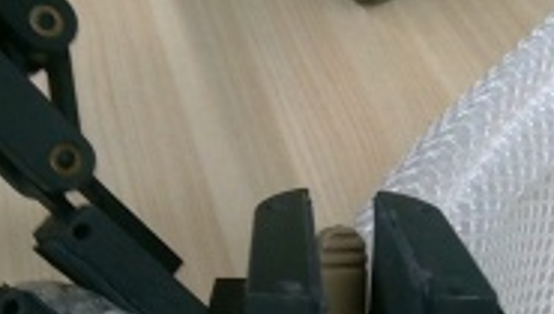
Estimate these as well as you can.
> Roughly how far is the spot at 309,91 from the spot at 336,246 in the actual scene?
Around 12.6 centimetres.
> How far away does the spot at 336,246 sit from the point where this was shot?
Around 9.5 centimetres.
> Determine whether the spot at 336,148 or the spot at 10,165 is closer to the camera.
The spot at 10,165.
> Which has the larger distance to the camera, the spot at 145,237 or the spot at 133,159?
The spot at 133,159.
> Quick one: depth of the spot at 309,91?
Around 21.6 centimetres.
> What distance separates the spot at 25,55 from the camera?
Around 10.7 centimetres.
